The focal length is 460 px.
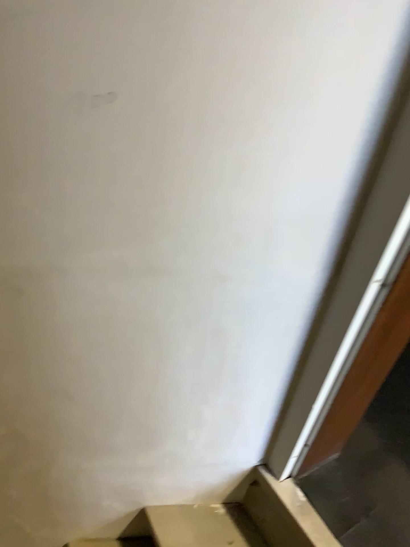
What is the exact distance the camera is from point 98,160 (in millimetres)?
453

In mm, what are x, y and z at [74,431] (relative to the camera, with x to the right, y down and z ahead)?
(-221, 279, 776)

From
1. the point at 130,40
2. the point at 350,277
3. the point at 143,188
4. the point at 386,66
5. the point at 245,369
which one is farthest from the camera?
the point at 245,369

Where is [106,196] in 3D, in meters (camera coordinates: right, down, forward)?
(-0.10, -0.08, 0.48)

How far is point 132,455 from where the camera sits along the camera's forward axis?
33.3 inches

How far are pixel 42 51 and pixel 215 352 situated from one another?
0.44 m

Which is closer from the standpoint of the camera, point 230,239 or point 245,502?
point 230,239

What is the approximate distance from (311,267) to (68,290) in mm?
304

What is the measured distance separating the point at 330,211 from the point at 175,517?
0.79 meters

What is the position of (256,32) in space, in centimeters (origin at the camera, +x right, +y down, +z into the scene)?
(4, -20, 38)

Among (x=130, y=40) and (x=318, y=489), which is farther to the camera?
(x=318, y=489)

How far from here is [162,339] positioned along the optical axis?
640 mm

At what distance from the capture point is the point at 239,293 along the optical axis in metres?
0.59

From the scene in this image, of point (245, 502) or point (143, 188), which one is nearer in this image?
point (143, 188)

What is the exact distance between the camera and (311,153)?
460 millimetres

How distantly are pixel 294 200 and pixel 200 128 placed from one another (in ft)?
0.44

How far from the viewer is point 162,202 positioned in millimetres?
491

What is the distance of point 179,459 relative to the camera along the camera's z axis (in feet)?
2.85

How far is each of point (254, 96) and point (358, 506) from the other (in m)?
0.78

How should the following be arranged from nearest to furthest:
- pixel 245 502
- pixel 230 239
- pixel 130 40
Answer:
pixel 130 40 → pixel 230 239 → pixel 245 502

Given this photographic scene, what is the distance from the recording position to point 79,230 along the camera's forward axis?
51cm

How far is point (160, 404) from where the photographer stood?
738mm

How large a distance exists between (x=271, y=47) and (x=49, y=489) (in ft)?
2.93
